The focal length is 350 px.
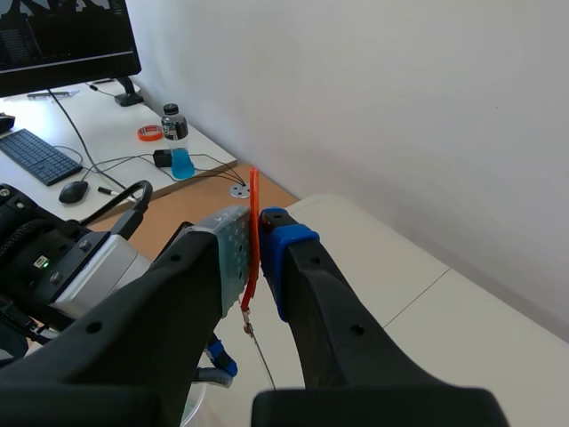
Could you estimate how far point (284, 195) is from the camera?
1028 millimetres

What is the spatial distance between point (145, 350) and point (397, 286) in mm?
489

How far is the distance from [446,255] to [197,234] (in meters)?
0.703

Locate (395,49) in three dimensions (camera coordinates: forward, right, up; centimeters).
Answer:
(61.2, 18.6, 28.7)

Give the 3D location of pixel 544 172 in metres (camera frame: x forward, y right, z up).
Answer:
(0.510, 0.378, 0.058)

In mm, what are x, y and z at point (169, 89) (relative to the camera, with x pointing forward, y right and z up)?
(1393, -486, 491)

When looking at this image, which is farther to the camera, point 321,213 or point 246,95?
point 246,95

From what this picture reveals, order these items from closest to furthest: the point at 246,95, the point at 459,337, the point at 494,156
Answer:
1. the point at 459,337
2. the point at 494,156
3. the point at 246,95

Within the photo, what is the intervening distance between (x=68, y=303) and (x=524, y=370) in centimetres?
49.3

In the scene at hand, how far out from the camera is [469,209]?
24.64 inches

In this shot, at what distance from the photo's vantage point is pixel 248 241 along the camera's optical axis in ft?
0.406

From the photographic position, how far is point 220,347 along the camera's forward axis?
0.816 feet

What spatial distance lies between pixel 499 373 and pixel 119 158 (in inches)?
44.89

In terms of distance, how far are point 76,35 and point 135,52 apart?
0.184 m

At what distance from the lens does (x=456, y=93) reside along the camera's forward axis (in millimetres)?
562

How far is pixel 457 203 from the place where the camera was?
0.640m

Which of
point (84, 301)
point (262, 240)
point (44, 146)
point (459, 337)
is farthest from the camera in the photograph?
point (44, 146)

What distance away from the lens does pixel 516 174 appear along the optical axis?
0.540 metres

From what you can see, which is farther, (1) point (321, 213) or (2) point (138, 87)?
(2) point (138, 87)

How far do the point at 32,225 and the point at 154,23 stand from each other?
1305mm

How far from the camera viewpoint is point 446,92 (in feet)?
1.879

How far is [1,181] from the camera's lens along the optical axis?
102.0cm

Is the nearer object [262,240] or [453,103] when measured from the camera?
[262,240]
